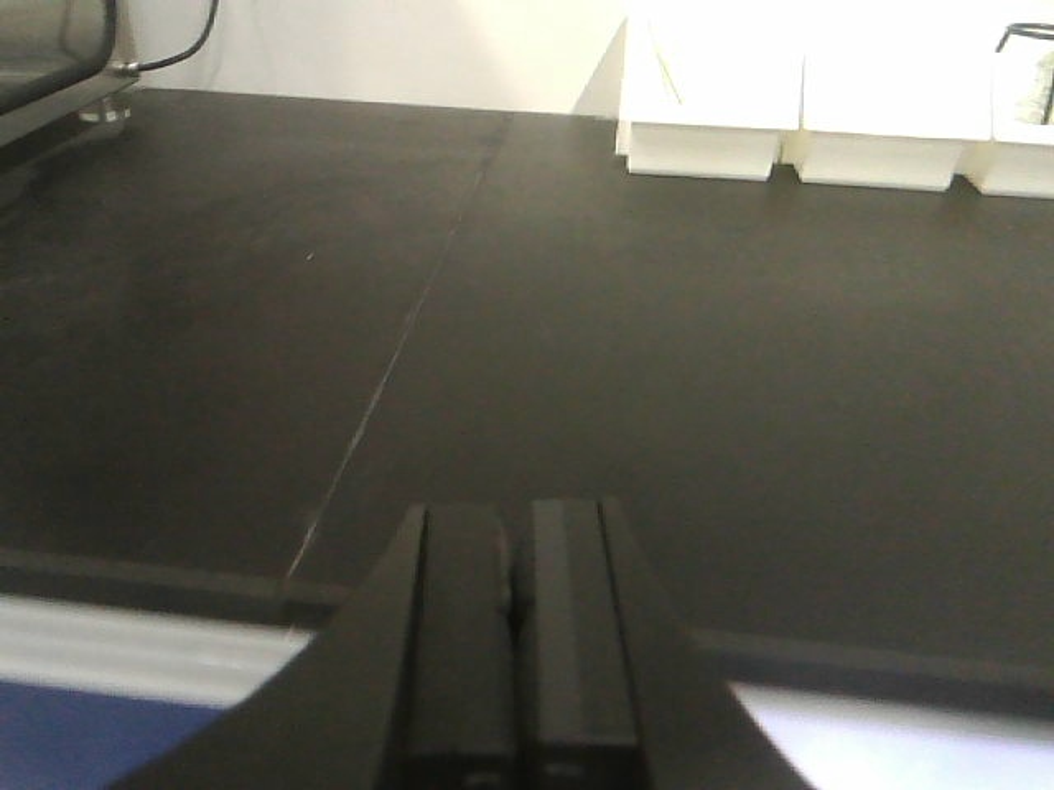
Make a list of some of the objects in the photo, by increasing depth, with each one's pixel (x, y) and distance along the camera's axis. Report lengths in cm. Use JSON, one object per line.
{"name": "white plastic bin", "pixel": [1018, 158], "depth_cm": 71.5}
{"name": "white plastic bin", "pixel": [697, 102], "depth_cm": 75.1}

